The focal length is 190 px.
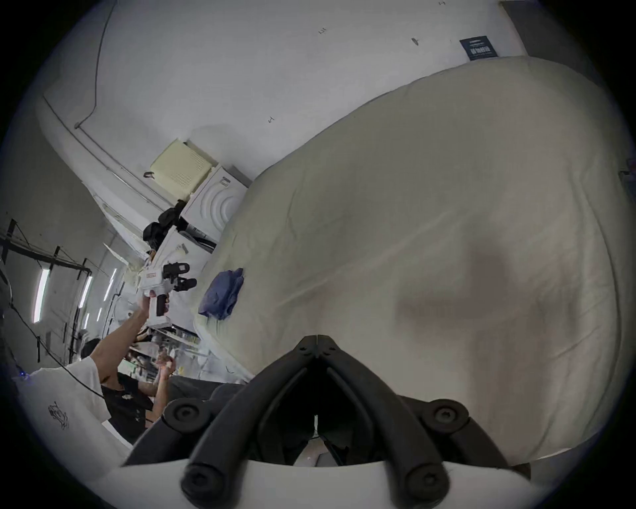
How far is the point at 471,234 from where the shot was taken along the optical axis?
168mm

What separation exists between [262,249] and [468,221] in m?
0.491

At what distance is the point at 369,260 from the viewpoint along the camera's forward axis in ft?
0.831

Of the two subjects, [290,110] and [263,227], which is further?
[290,110]

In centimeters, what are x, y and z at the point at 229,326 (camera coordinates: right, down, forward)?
(-23.1, 18.7, 43.4)

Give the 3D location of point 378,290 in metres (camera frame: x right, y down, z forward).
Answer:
(0.074, 0.044, 0.222)

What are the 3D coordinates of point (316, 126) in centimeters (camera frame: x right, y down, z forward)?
(-1.3, -78.5, 98.5)

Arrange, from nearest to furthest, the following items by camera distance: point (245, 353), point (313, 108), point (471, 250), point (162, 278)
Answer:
point (471, 250), point (245, 353), point (162, 278), point (313, 108)

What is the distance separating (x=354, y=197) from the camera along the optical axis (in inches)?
13.79

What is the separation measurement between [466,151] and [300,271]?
36.4cm

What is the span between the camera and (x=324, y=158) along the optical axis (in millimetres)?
594

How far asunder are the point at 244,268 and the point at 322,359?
51.7cm

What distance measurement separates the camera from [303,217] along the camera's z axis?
451mm

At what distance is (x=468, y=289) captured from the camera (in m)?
0.147

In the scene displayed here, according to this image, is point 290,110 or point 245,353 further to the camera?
point 290,110

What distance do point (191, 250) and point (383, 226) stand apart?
1243 millimetres

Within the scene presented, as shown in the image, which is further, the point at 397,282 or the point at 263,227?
the point at 263,227

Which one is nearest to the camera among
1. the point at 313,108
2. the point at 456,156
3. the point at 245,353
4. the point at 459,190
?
the point at 459,190

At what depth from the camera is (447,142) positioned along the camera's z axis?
250 mm

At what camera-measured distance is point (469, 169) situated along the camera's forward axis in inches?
7.78

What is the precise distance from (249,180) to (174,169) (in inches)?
27.25

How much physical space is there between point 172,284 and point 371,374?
26.92 inches

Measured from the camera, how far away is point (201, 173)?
4.233 feet
